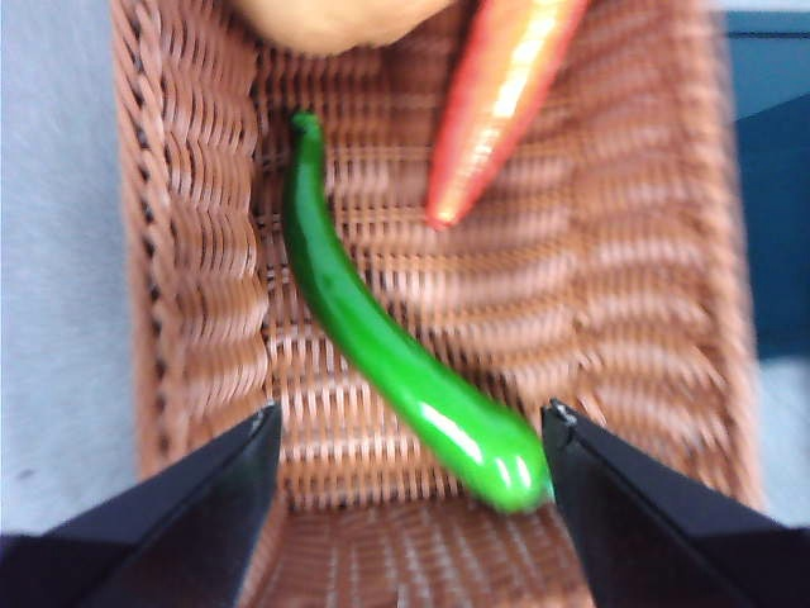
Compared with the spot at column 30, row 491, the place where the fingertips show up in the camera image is higher.
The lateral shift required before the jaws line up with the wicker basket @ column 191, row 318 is 6.3cm to the left.
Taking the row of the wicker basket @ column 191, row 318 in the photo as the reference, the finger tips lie below it.
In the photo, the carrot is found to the right of the gripper.
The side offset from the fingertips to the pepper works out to 0.7cm to the left.
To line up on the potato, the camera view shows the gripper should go up.
